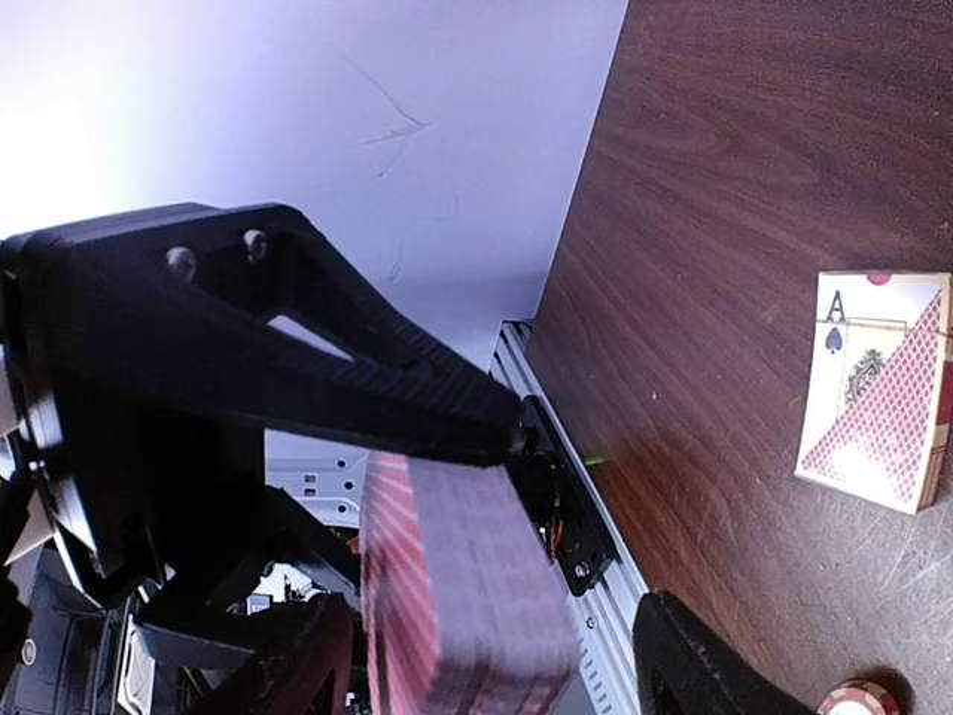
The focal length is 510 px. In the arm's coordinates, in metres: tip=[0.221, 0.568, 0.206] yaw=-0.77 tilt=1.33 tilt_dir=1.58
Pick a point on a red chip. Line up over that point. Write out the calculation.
Red chip: at (858, 696)
Spot straight below the gripper: (912, 527)
Offset right in the image ≈ -0.021 m
Offset up in the image ≈ -0.072 m
Image right, in the arm's axes = (cos(yaw), sin(yaw)) = (cos(-0.77), sin(-0.77)) = (0.718, -0.696)
Image up, in the arm's axes = (-sin(yaw), cos(yaw)) = (0.696, 0.718)
Move = offset right * image right + offset up * image up = -0.021 * (0.718, -0.696) + (-0.072) * (0.696, 0.718) = (-0.065, -0.037) m
Target = tip + move = (0.221, 0.568) + (-0.065, -0.037) = (0.156, 0.531) m
Length of the move = sqrt((-0.065)^2 + (-0.037)^2) = 0.075 m
Lined up already (within 0.02 m)? 0.075 >= 0.02, so no
